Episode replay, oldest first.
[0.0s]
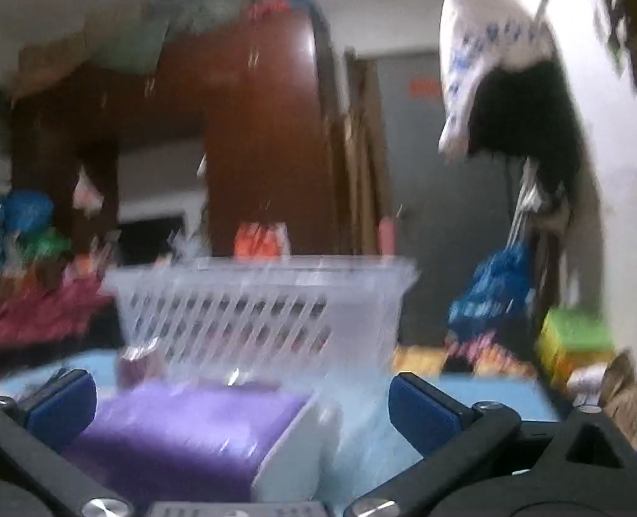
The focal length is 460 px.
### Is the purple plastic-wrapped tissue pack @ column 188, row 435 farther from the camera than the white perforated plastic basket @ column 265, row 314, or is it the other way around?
the white perforated plastic basket

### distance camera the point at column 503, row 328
approximately 1.50 m

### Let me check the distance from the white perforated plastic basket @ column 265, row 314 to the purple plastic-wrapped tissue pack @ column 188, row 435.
approximately 0.16 m

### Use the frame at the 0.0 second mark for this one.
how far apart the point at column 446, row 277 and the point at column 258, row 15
approximately 1.97 m

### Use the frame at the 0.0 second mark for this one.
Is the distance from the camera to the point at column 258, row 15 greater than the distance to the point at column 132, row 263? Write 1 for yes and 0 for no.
0

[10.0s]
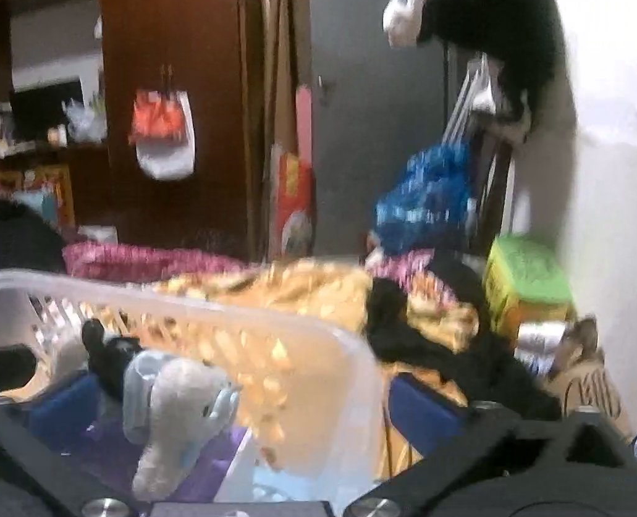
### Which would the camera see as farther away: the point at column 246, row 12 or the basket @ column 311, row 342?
the point at column 246, row 12

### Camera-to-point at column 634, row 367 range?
approximately 0.66 m

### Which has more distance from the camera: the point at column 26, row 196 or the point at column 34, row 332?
the point at column 26, row 196

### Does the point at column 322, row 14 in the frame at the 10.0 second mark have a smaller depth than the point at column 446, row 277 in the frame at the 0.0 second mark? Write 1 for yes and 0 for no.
1

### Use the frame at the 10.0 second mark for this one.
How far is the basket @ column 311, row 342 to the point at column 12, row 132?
approximately 3.05 m

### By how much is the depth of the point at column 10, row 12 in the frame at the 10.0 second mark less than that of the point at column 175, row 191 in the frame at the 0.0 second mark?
1.07 m

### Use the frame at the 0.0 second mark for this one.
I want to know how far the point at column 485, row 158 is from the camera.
approximately 2.64 m

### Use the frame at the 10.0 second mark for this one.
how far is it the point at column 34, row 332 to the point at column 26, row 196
approximately 2.21 m

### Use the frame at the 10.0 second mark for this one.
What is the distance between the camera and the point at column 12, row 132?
approximately 2.43 m

